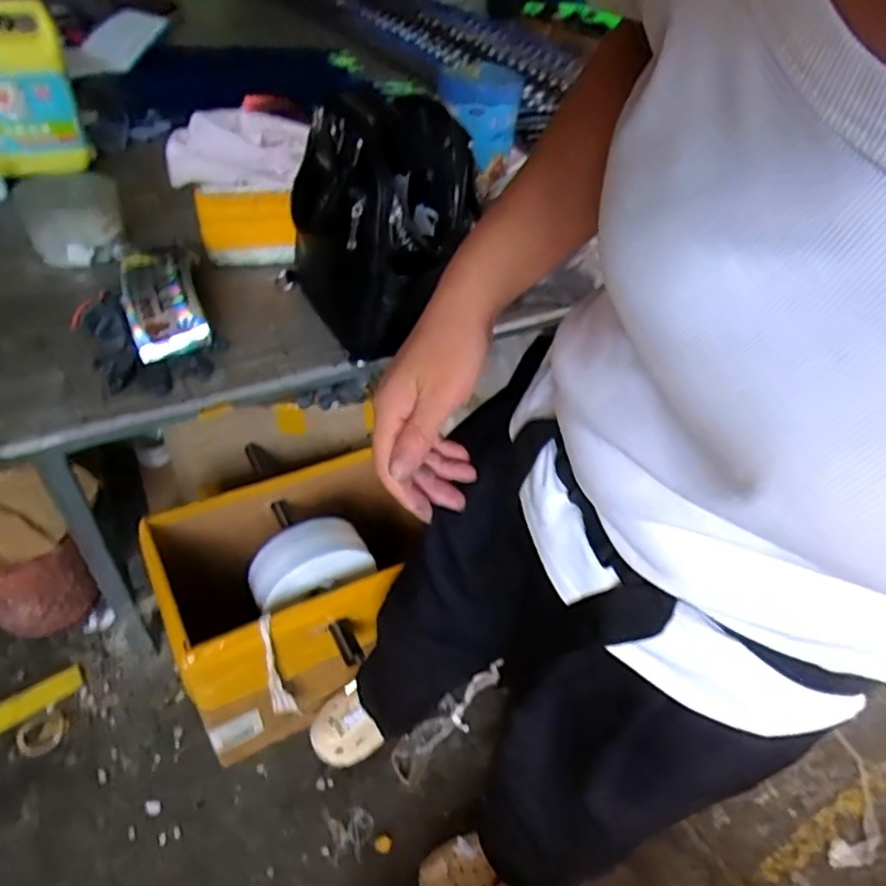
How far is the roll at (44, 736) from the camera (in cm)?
109.4
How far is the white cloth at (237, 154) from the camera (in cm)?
76.3
